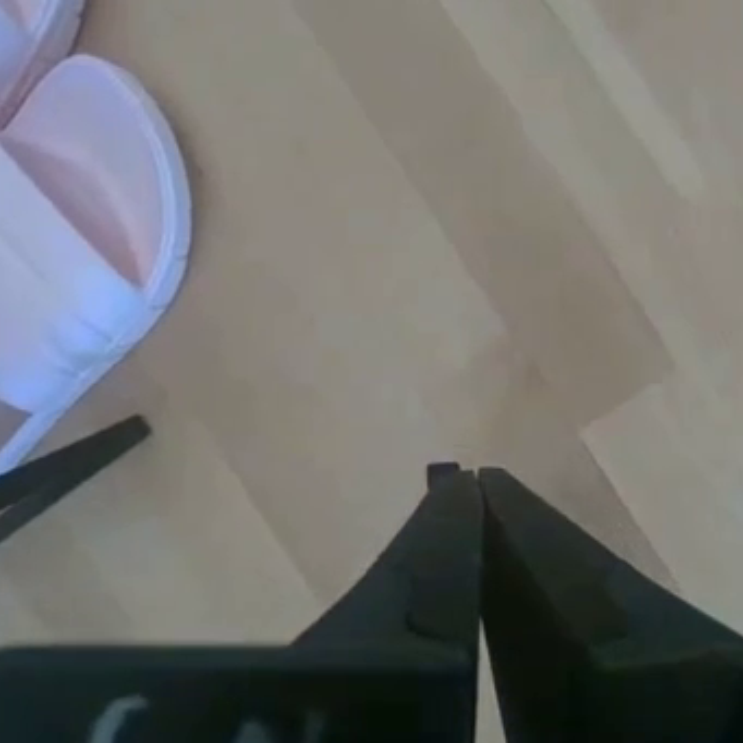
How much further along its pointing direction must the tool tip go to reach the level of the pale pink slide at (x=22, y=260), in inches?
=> 7.2
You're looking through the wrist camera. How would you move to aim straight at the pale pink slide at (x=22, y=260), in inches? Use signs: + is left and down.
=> [6.6, -0.2]
